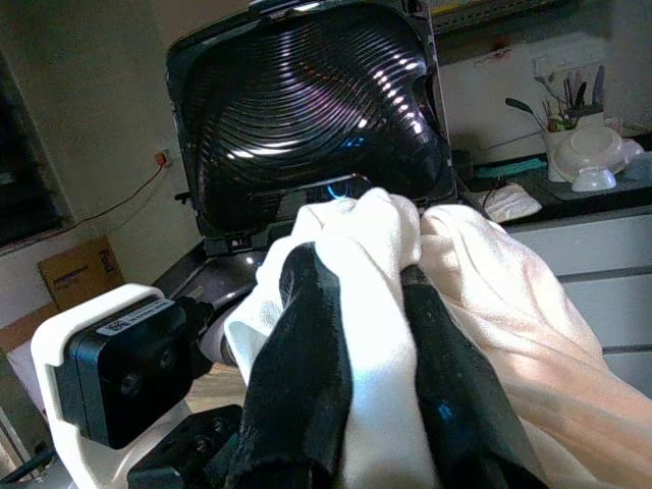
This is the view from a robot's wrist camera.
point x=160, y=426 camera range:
16cm
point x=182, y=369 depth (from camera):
16cm
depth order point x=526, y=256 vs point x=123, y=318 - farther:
point x=123, y=318
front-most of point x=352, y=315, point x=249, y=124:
point x=352, y=315
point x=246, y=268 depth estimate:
75cm
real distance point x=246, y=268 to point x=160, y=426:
61cm
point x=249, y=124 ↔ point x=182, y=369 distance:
57cm
